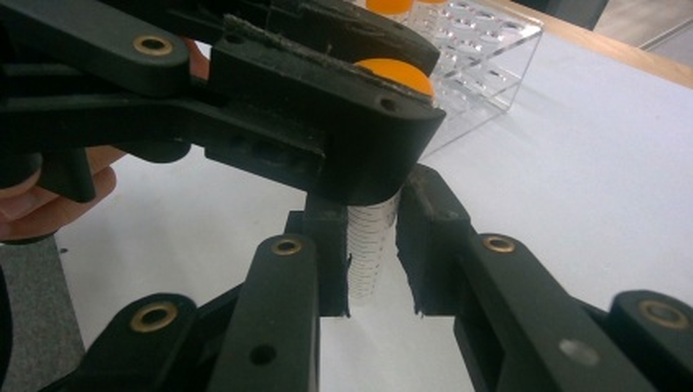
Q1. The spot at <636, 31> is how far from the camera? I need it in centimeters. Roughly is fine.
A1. 199 cm.

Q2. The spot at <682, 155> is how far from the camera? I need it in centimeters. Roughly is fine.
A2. 27 cm.

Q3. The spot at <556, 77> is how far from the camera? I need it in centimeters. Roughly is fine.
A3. 34 cm.

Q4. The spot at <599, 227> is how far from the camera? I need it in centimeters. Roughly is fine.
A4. 22 cm.

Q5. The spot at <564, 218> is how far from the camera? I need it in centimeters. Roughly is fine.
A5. 23 cm.

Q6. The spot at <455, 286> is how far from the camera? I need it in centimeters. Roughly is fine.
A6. 8 cm.

